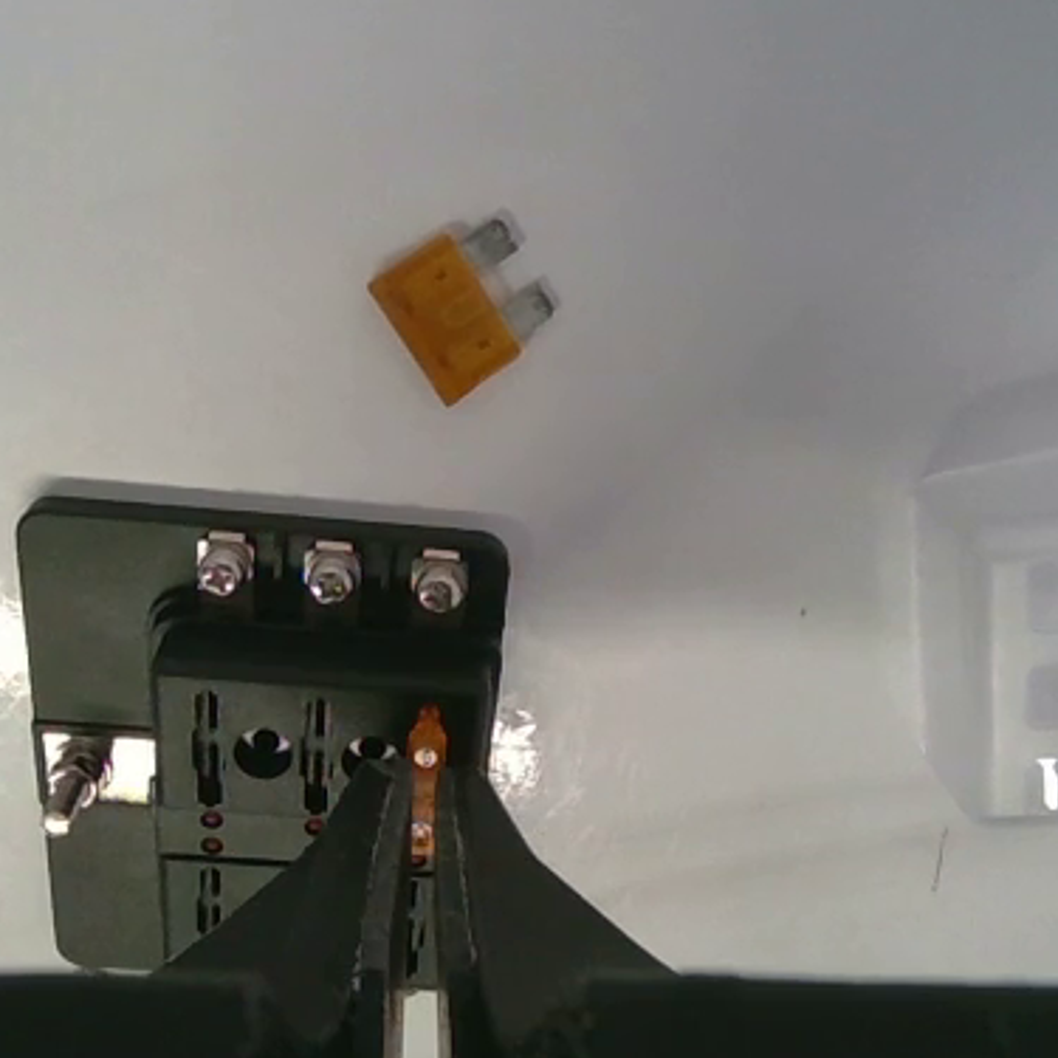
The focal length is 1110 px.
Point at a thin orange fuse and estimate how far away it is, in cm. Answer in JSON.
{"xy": [430, 749], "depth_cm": 14.7}
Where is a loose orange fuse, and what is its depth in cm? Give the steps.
Location: (455, 314)
Edge pixels: (428, 239), (511, 363)
Apparent size = √((511 - 428)² + (363 - 239)²) = 149 px
Real size ≈ 1.9 cm
Distance from the camera = focal length × real size / apparent size = 1110 × 1.9 / 149 = 14.2 cm
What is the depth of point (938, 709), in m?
0.171
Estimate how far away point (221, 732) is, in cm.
15.4
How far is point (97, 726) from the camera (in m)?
0.170
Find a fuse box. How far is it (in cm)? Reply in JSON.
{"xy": [255, 732], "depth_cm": 15.7}
